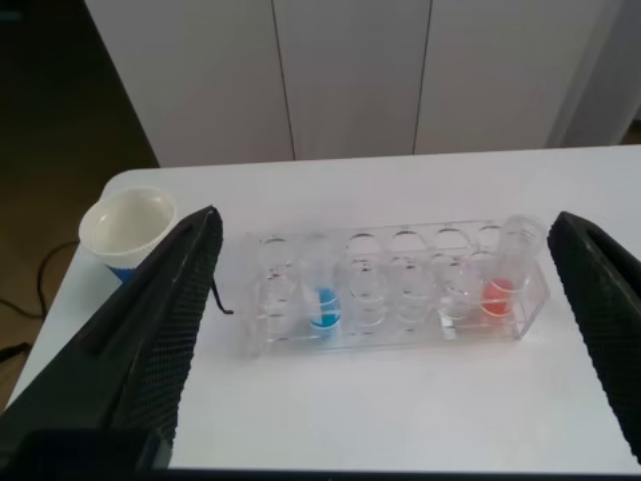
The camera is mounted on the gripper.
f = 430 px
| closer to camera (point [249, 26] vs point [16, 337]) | point [249, 26] |
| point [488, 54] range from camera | 101.1 centimeters |
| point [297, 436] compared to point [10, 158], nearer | point [297, 436] |
